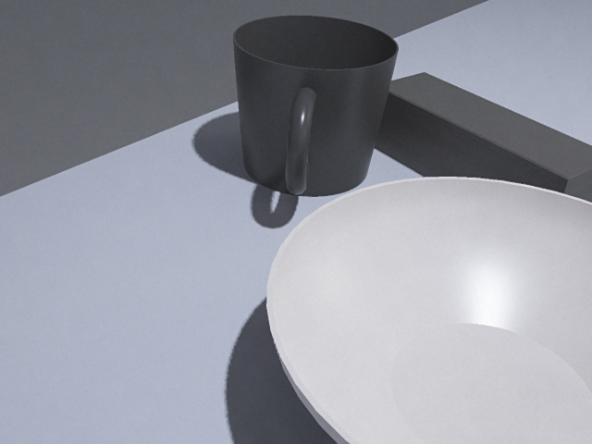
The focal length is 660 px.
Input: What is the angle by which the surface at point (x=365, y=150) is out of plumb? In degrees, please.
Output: ~7°
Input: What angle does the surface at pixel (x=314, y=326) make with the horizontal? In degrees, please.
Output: ~42°
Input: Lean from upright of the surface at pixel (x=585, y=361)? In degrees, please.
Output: ~61°
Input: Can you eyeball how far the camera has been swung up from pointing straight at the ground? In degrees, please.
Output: ~57°
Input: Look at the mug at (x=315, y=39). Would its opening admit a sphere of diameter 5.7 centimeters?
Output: yes
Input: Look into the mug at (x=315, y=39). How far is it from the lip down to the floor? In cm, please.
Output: ~6.9 centimeters
